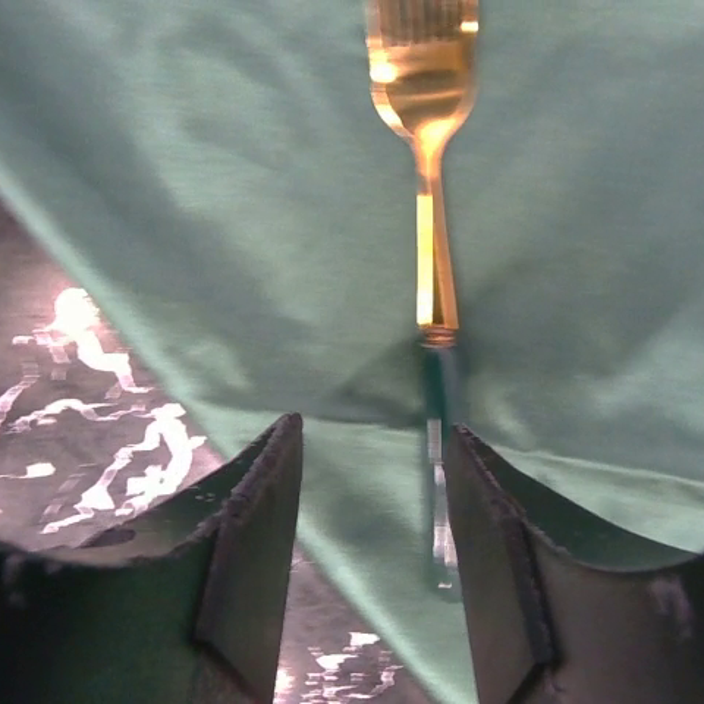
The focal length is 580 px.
the fork forward offset from the fingertips along the approach axis (meters) ... 0.069
the fork horizontal side vs hand ... right
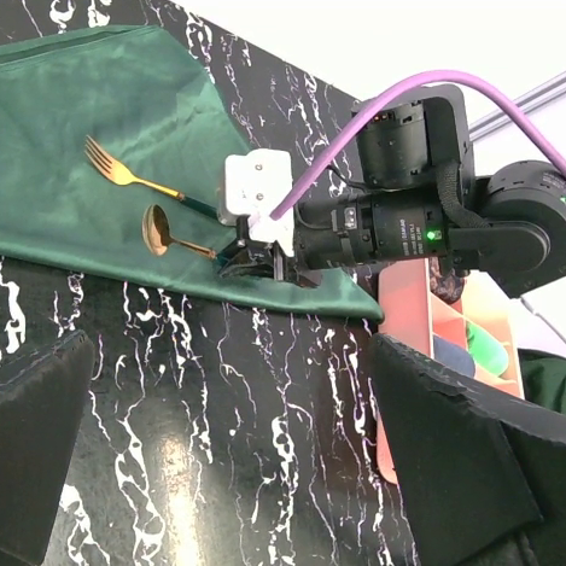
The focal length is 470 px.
the gold spoon located at [156, 228] forward offset from the fingertips along the approach axis (meters) ... 0.234
the fork horizontal side vs hand ... left
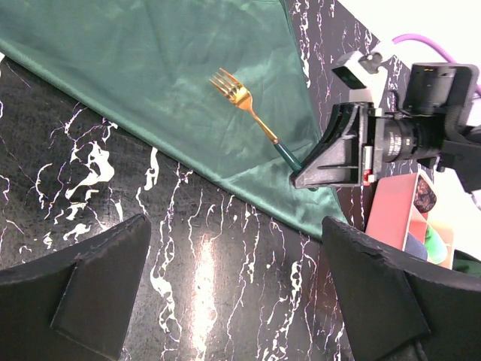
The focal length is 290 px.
the fork forward offset from the fingertips along the approach axis (meters) ... 0.238
the fork horizontal side vs hand ... left
